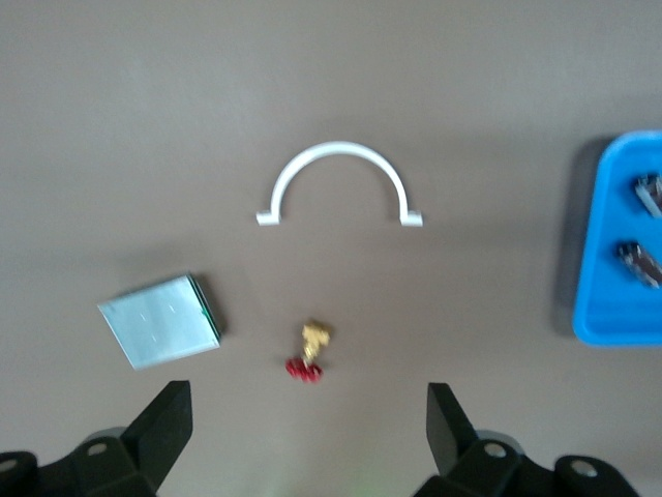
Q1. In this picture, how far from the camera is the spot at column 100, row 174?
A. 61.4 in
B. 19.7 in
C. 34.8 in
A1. B.

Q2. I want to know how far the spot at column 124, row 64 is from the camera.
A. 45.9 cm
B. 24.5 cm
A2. A.

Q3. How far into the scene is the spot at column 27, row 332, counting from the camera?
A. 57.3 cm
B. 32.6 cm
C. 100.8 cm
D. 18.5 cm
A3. A.

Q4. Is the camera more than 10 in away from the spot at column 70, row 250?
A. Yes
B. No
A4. A.

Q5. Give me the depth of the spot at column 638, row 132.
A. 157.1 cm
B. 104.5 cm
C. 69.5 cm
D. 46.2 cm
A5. D.

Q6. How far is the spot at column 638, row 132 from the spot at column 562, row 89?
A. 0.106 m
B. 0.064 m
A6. A.

